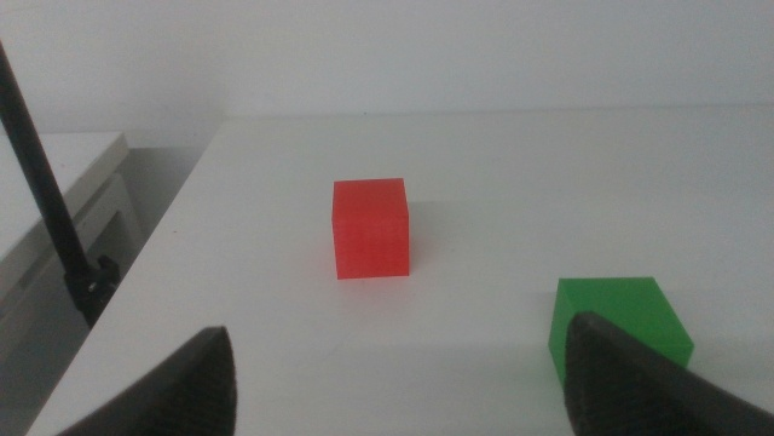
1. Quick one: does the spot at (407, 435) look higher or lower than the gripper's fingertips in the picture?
lower
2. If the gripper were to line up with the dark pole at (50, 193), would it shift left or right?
left
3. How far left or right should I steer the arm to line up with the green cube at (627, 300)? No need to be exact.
right 12 centimetres
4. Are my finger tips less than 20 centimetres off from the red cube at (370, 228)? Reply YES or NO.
NO
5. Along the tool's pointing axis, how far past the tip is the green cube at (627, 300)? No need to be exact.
about 15 centimetres
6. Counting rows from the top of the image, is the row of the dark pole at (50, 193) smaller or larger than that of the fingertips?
smaller
